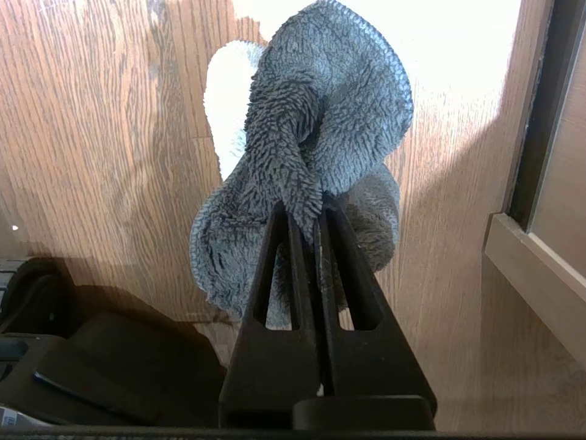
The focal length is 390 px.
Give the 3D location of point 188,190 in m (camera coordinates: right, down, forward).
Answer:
(-0.127, -0.037, 0.468)

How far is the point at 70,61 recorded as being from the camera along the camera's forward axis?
0.394m

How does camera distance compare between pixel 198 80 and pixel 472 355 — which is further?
pixel 472 355

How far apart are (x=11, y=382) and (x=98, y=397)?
0.068m

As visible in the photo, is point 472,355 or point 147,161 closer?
point 147,161

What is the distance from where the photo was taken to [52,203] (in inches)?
18.31

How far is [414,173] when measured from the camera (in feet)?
1.568

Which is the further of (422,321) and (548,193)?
(422,321)

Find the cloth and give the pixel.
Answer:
(321, 123)

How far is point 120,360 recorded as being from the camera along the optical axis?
1.368 feet

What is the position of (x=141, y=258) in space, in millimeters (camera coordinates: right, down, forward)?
(-201, 49, 506)

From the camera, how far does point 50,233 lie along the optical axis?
48.3 cm

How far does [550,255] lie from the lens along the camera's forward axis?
406mm

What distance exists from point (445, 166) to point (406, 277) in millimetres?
161

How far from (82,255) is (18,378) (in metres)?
0.220

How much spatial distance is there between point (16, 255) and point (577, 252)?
2.107 ft

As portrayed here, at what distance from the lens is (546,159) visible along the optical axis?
16.09 inches

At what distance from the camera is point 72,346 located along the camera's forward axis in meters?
0.352
